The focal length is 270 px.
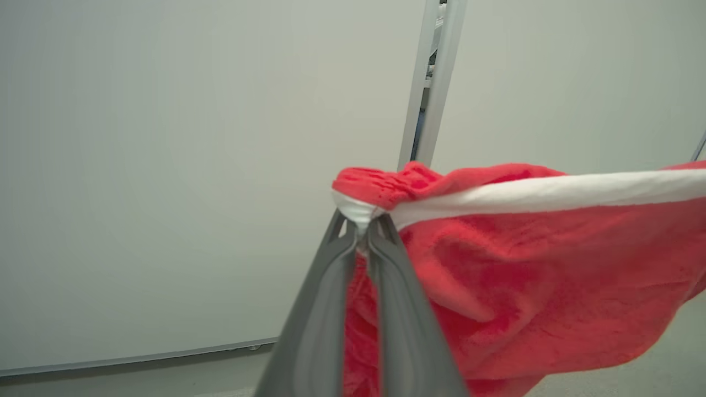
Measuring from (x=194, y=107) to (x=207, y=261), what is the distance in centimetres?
33.3

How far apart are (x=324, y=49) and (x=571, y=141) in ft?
2.212

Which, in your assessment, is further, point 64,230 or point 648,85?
point 648,85

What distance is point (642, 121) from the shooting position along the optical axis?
2.390 feet

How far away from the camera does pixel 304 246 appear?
641 millimetres

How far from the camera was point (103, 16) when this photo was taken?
0.389 meters

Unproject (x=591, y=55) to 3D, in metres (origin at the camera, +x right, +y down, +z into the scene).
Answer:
(0.561, -0.314, 0.608)

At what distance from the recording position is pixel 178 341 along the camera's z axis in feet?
2.181

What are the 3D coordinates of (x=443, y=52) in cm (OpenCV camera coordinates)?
(18.0, -27.4, 53.3)

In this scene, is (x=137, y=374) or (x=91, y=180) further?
(x=137, y=374)

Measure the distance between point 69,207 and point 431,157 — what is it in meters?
0.736

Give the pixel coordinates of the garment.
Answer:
(529,264)

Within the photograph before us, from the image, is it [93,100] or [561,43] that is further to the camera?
[561,43]

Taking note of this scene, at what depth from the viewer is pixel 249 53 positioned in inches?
18.07

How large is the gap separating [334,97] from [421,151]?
9.17 inches

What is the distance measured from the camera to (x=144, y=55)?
16.68 inches

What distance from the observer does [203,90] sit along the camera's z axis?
0.465 m

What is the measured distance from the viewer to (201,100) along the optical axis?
18.50 inches
